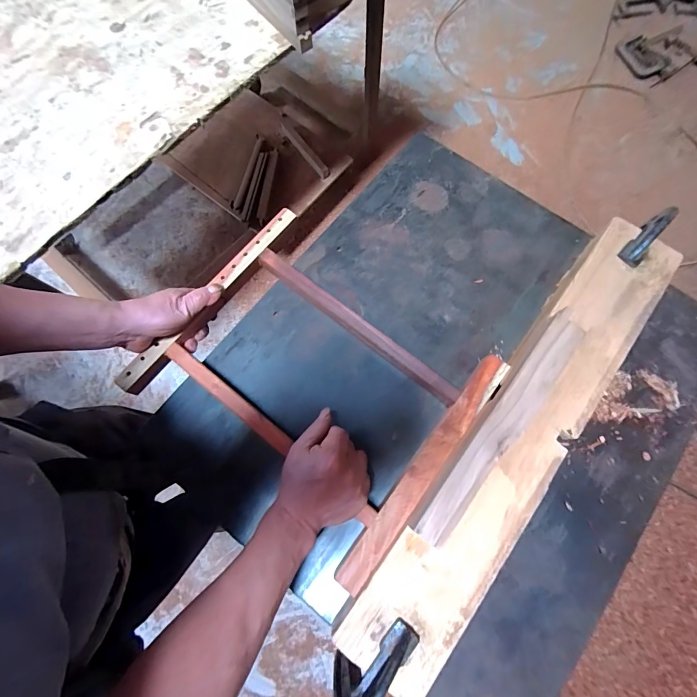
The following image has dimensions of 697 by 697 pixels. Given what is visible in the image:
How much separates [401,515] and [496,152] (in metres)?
1.680

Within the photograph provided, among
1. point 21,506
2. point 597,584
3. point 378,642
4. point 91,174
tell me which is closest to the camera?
point 21,506

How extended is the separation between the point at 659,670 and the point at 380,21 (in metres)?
2.103

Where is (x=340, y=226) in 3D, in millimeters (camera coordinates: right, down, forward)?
(-13, -188, 555)

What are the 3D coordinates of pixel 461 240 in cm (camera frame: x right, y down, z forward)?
(17.4, -16.6, 55.4)

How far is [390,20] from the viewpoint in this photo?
1.872 m

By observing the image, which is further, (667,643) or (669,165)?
(669,165)

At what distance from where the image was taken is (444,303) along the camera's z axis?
52.4cm

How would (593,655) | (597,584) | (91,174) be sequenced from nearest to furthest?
(597,584), (91,174), (593,655)

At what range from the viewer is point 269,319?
0.516 meters

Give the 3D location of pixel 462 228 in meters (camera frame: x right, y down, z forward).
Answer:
(0.176, -0.185, 0.558)

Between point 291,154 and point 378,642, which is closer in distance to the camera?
point 378,642

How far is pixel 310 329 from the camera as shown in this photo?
0.509 meters

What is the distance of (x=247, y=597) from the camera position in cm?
32.3

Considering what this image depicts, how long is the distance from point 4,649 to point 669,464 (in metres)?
0.654

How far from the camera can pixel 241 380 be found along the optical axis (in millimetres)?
485

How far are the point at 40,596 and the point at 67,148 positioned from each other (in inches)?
30.03

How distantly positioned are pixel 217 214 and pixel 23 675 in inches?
58.93

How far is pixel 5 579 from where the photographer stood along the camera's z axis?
0.738 ft

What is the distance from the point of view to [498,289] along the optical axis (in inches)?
20.89

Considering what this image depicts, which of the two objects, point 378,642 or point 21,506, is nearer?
point 21,506

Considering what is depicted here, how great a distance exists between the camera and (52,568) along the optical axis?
10.34 inches

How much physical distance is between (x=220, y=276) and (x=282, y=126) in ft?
3.578
